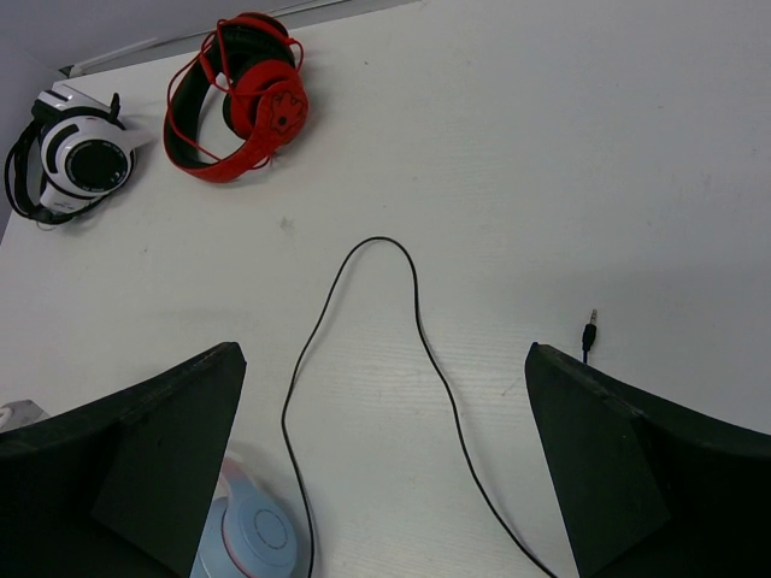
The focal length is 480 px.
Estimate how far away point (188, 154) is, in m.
0.54
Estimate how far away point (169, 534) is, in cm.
10.0
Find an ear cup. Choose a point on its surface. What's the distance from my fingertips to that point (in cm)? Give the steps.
Where the fingertips would meet: pixel (381, 353), depth ≈ 14.9 cm
Ear cup: pixel (280, 113), depth ≈ 46.6 cm
Forward = object depth − fingertip depth = 46.6 − 14.9 = 31.7 cm
Right of the fingertips ≈ -10.0 cm
Down from the fingertips ≈ -19.1 cm
Straight-line distance = √(forward² + right² + down²) = √(31.7² + (-10.0)² + (-19.1)²) = 38.3 cm
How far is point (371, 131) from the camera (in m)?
0.48
